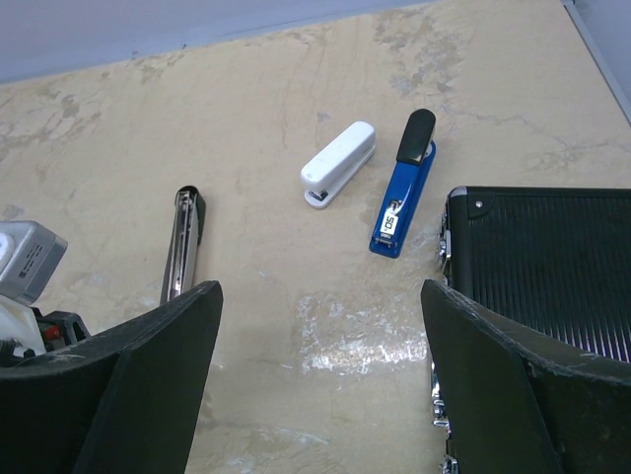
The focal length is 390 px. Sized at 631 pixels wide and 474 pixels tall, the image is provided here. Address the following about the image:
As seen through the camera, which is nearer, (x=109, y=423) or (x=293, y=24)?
(x=109, y=423)

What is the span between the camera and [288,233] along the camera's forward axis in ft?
1.400

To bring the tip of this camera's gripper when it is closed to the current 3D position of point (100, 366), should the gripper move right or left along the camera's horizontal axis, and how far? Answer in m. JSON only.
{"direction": "left", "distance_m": 0.039}

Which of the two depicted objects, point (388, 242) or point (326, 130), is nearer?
point (388, 242)

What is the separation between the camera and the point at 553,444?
66 mm

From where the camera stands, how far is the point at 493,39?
0.503 m

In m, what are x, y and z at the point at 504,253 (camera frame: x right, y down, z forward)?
(0.151, 0.008, 0.321)

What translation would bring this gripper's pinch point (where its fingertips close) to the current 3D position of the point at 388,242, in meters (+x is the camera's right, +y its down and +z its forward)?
(0.064, -0.019, 0.225)

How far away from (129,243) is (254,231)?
0.495 ft

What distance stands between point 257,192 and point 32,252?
0.866ft

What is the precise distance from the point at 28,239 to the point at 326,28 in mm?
492

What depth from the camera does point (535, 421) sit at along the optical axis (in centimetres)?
6.9

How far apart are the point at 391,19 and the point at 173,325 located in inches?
22.59

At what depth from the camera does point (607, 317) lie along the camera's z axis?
28.9 cm

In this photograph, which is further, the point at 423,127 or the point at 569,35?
the point at 569,35

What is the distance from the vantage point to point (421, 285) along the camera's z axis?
1.255 feet

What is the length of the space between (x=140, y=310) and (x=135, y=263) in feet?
0.190

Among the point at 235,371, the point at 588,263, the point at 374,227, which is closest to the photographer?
the point at 588,263

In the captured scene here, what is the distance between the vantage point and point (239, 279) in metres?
0.412

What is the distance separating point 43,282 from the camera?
0.725 feet

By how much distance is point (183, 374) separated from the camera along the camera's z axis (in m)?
0.109

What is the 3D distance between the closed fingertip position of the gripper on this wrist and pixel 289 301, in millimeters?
251

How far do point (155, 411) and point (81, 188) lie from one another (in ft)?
1.634

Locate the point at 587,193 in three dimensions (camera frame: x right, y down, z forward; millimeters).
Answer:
(228, -43, 332)

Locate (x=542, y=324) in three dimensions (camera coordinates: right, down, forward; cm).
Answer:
(16.8, 6.2, 29.4)

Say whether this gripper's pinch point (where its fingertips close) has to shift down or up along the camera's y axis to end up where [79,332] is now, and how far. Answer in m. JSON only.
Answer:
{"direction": "down", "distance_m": 0.037}

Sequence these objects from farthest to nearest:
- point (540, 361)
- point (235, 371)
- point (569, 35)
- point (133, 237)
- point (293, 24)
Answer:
1. point (293, 24)
2. point (569, 35)
3. point (133, 237)
4. point (235, 371)
5. point (540, 361)
